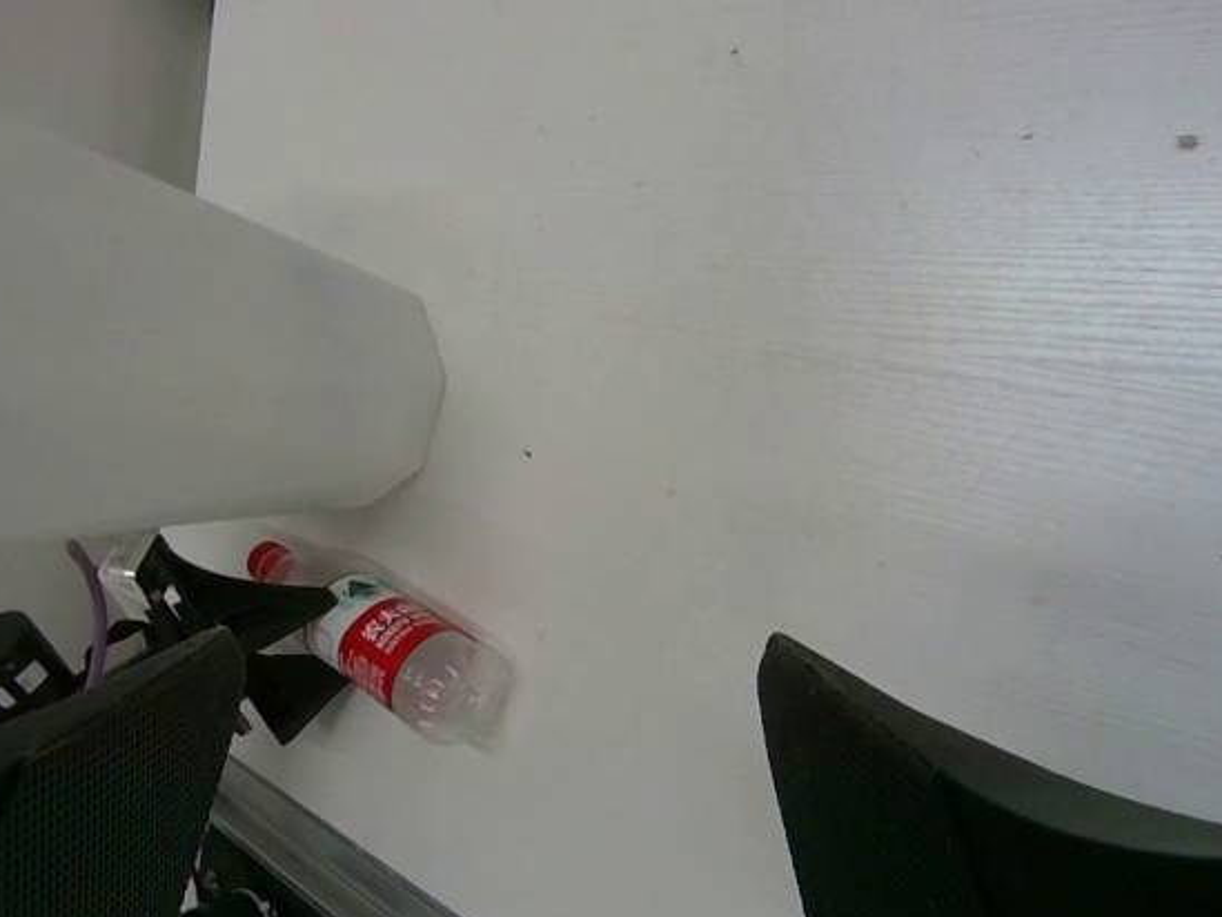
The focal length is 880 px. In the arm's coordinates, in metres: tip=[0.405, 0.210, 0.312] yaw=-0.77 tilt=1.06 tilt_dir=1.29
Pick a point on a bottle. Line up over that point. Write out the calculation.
Bottle: pixel (437, 677)
Where the gripper would land: (954, 587)
Gap right in the picture ≈ -0.269 m
Gap up in the picture ≈ -0.062 m
Picture right, in the arm's axes = (cos(yaw), sin(yaw)) = (cos(-0.77), sin(-0.77)) = (0.718, -0.696)
Picture up, in the arm's axes = (-sin(yaw), cos(yaw)) = (0.696, 0.718)
Move = gap right × picture right + gap up × picture up = -0.269 × (0.718, -0.696) + (-0.062) × (0.696, 0.718) = (-0.236, 0.143) m
New position = tip + move = (0.405, 0.210) + (-0.236, 0.143) = (0.169, 0.353) m
Distance to move = √((-0.236)² + 0.143²) = 0.276 m
Lined up before moving (within 0.02 m)? 0.276 ≥ 0.02, so no
